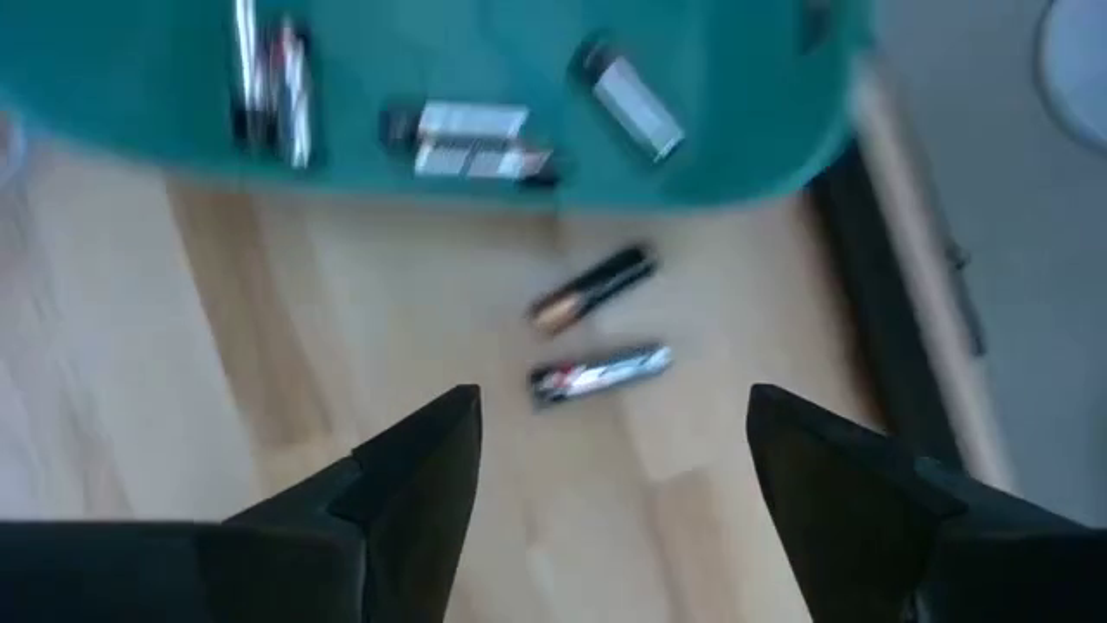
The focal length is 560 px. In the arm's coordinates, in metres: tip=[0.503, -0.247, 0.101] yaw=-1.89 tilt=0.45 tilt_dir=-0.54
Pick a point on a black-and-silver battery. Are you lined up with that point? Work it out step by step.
Black-and-silver battery: pixel (571, 379)
Going straight down, the gripper lands at: (566, 385)
Gap right in the picture: about 0.003 m
Gap up in the picture: about 0.002 m
Picture right, in the arm's axes = (cos(yaw), sin(yaw)) = (cos(-1.89), sin(-1.89)) = (-0.314, -0.949)
Picture up, in the arm's axes = (-sin(yaw), cos(yaw)) = (0.949, -0.314)
Move = gap right * picture right + gap up * picture up = 0.003 * (-0.314, -0.949) + 0.002 * (0.949, -0.314) = (0.001, -0.003) m
Goal = tip + move = (0.503, -0.247) + (0.001, -0.003) = (0.504, -0.250) m
Length of the move = sqrt(0.001^2 + (-0.003)^2) = 0.003 m
Lined up (within 0.02 m)? 0.003 < 0.02, so yes
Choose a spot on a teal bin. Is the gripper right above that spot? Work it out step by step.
Teal bin: pixel (116, 66)
Going straight down, the gripper lands at: (566, 385)
Gap right in the picture: about -0.133 m
Gap up in the picture: about 0.093 m
Picture right, in the arm's axes = (cos(yaw), sin(yaw)) = (cos(-1.89), sin(-1.89)) = (-0.314, -0.949)
Picture up, in the arm's axes = (-sin(yaw), cos(yaw)) = (0.949, -0.314)
Move = gap right * picture right + gap up * picture up = -0.133 * (-0.314, -0.949) + 0.093 * (0.949, -0.314) = (0.130, 0.097) m
Goal = tip + move = (0.503, -0.247) + (0.130, 0.097) = (0.633, -0.150) m
Length of the move = sqrt(0.130^2 + 0.097^2) = 0.162 m
Lined up (within 0.02 m)? 0.162 >= 0.02, so no
